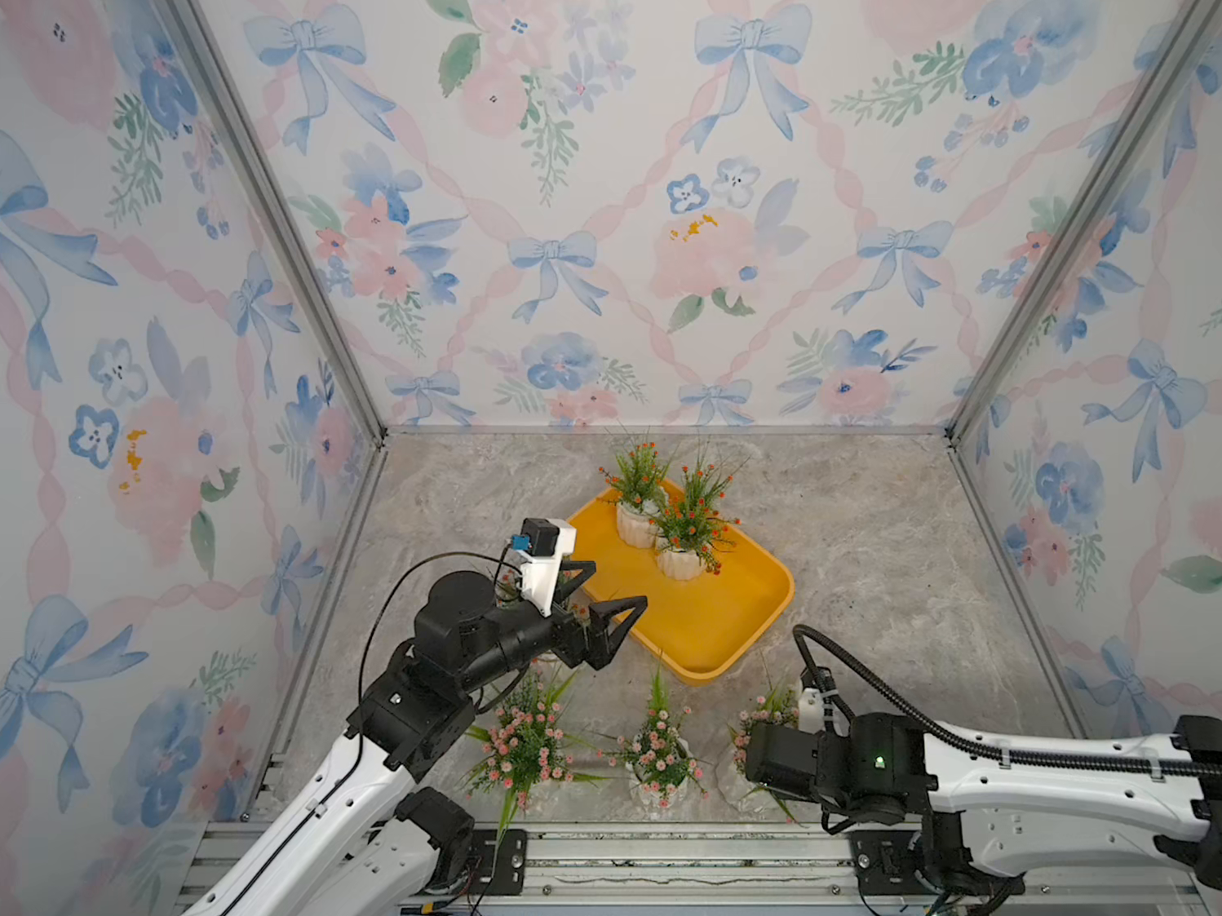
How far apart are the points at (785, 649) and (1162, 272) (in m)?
0.715
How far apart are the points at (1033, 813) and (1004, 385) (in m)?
0.867
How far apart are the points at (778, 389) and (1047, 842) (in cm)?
82.9
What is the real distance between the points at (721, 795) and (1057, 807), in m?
0.417
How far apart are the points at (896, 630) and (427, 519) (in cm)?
81.4
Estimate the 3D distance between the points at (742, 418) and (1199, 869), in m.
0.929
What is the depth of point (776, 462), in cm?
118.1
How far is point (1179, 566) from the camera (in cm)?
77.0
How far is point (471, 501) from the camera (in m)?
1.122
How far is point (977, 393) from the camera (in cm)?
117.3
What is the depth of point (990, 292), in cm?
103.0
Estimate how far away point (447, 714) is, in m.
0.522
